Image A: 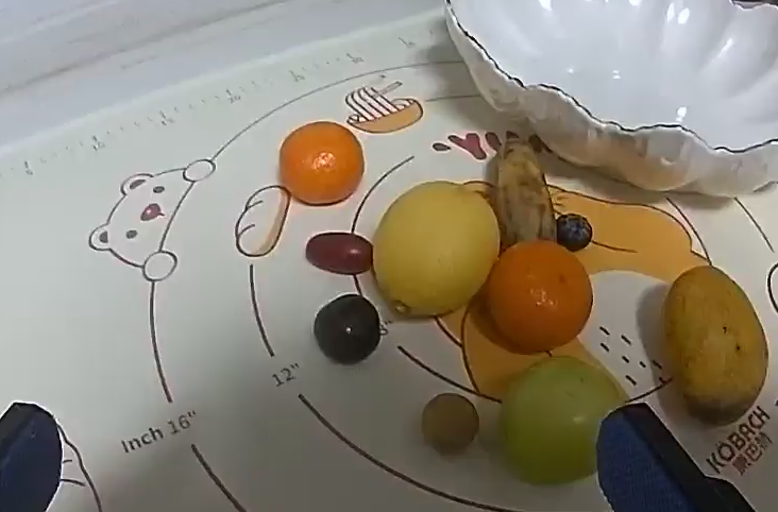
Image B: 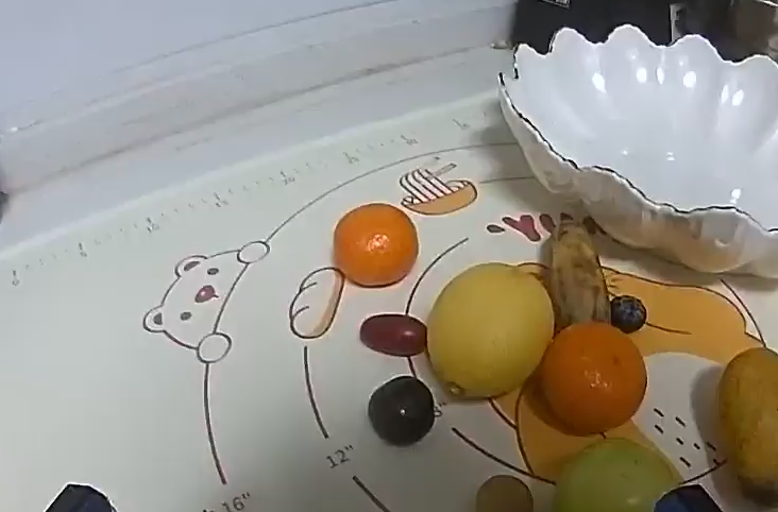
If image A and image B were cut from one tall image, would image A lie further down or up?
Down

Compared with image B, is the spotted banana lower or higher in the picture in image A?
Higher

